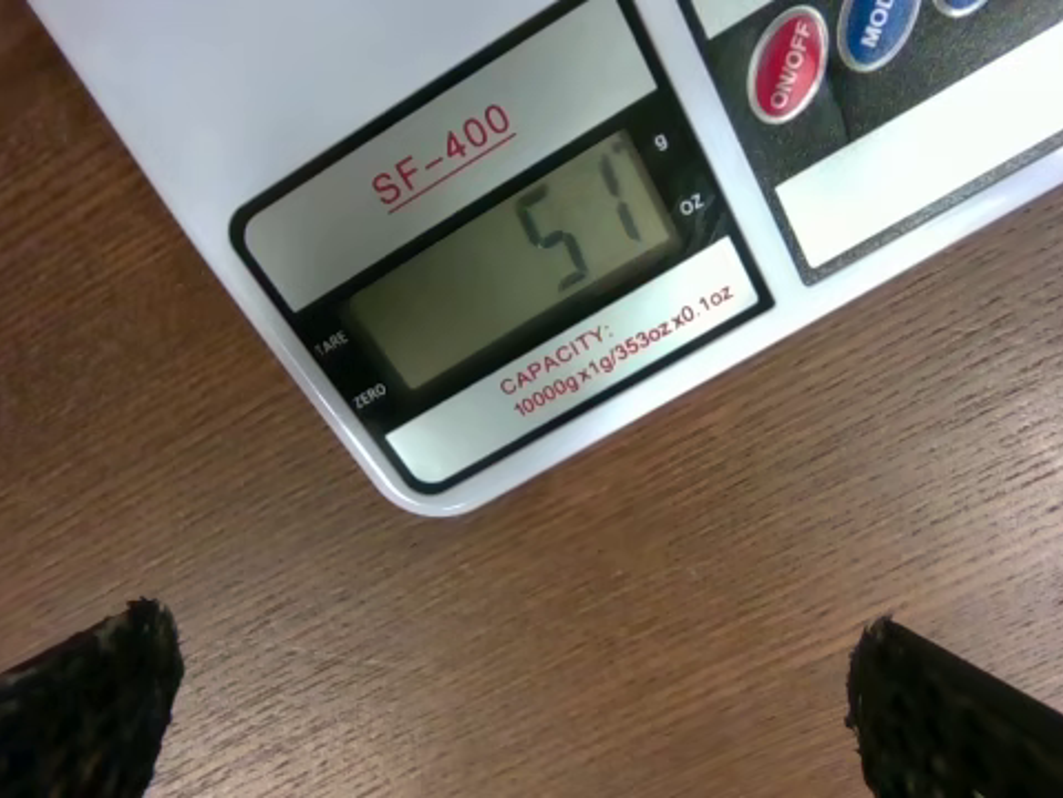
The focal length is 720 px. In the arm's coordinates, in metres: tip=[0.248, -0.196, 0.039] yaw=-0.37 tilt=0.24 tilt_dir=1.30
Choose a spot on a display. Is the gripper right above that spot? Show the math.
Display: at (583, 224)
Going straight down, the gripper lands at: (530, 519)
Offset right in the image ≈ 0.008 m
Offset up in the image ≈ 0.057 m
Image right, in the arm's axes = (cos(yaw), sin(yaw)) = (cos(-0.37), sin(-0.37)) = (0.932, -0.362)
Image up, in the arm's axes = (-sin(yaw), cos(yaw)) = (0.362, 0.932)
Move = offset right × image right + offset up × image up = 0.008 × (0.932, -0.362) + 0.057 × (0.362, 0.932) = (0.028, 0.050) m
Goal = tip + move = (0.248, -0.196) + (0.028, 0.050) = (0.276, -0.146) m
Distance to move = √(0.028² + 0.050²) = 0.057 m
Lined up (within 0.02 m)? 0.057 ≥ 0.02, so no
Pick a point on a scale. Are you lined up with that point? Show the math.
Scale: at (647, 174)
Going straight down, the gripper lands at: (530, 519)
Offset right in the image ≈ 0.018 m
Offset up in the image ≈ 0.064 m
Image right, in the arm's axes = (cos(yaw), sin(yaw)) = (cos(-0.37), sin(-0.37)) = (0.932, -0.362)
Image up, in the arm's axes = (-sin(yaw), cos(yaw)) = (0.362, 0.932)
Move = offset right × image right + offset up × image up = 0.018 × (0.932, -0.362) + 0.064 × (0.362, 0.932) = (0.040, 0.053) m
Goal = tip + move = (0.248, -0.196) + (0.040, 0.053) = (0.288, -0.143) m
Distance to move = √(0.040² + 0.053²) = 0.066 m
Lined up (within 0.02 m)? 0.066 ≥ 0.02, so no
